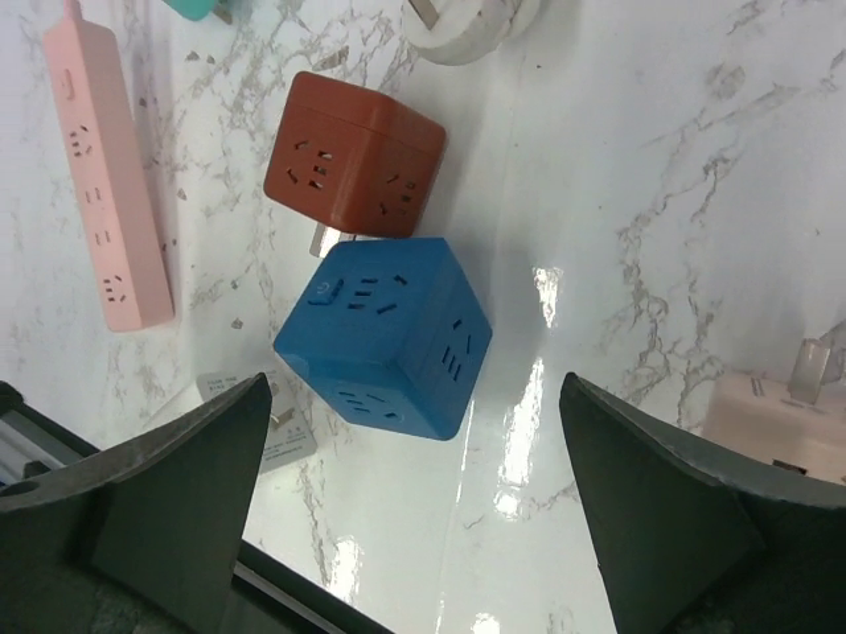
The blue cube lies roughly 0.035 m from the fingertips.
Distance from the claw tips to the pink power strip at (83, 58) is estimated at 0.330 m.
